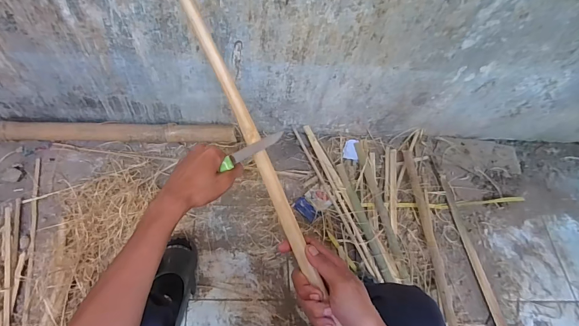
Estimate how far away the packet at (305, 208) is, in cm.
109.4
